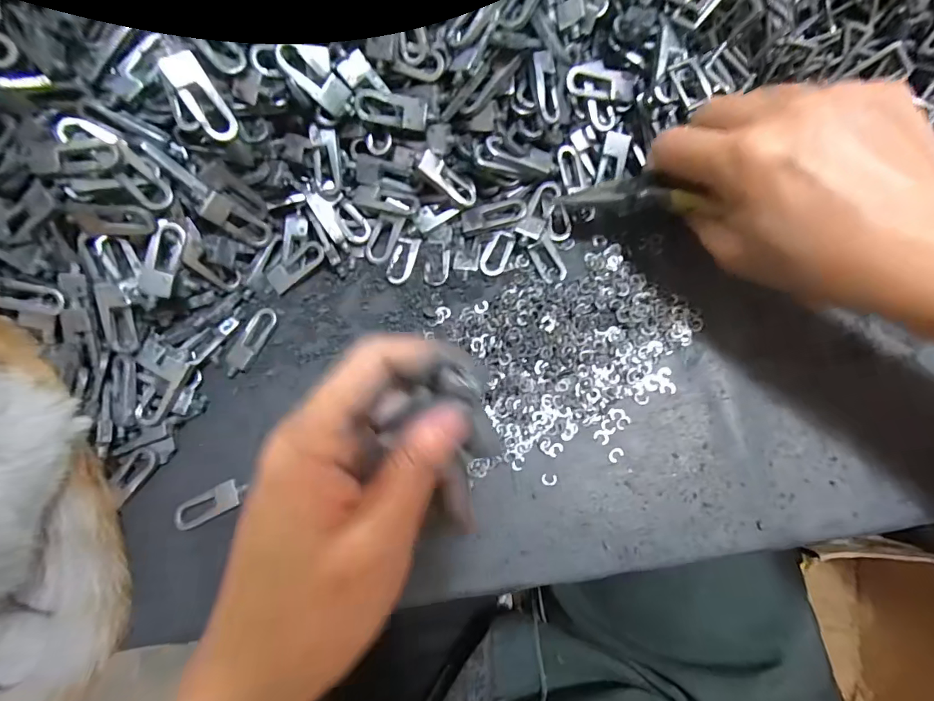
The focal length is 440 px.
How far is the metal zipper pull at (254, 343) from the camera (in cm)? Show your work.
Opposite edges: (273, 309), (227, 375)
Actual size ≈ 4.8 cm
Size in pixels = sqrt((273 - 227)^2 + (375 - 309)^2) = 80 px
Distance from the camera = focal length * actual size / size in pixels = 440 * 4.8 / 80 = 26.4 cm
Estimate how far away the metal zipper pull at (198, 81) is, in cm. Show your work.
Opposite edges: (170, 53), (229, 142)
Actual size ≈ 5.0 cm
Size in pixels = sqrt((229 - 170)^2 + (142 - 53)^2) = 107 px
Distance from the camera = focal length * actual size / size in pixels = 440 * 5.0 / 107 = 20.6 cm
